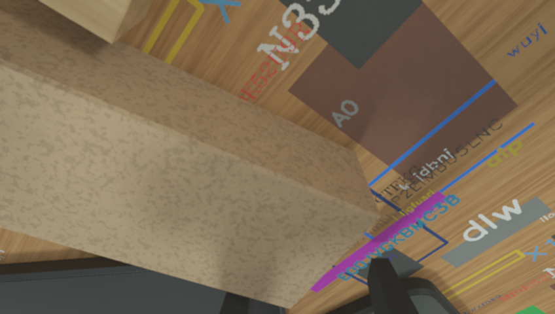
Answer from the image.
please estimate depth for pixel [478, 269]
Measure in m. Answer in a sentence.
The z-distance from the camera to pixel [478, 269] is 0.143 metres.
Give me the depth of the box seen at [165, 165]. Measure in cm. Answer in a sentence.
Seen from the camera, the box seen at [165, 165] lies at a depth of 7.1 centimetres.
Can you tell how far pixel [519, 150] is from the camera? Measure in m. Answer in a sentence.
Measured from the camera, pixel [519, 150] is 0.109 metres away.
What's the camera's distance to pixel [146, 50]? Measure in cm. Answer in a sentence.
Along the camera's viewing axis, pixel [146, 50] is 8.6 centimetres out.
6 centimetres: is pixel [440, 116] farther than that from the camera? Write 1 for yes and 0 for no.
1
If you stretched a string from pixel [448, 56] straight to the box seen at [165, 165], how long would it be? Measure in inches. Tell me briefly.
Straight-line distance, pixel [448, 56] to the box seen at [165, 165]: 3.0 inches.
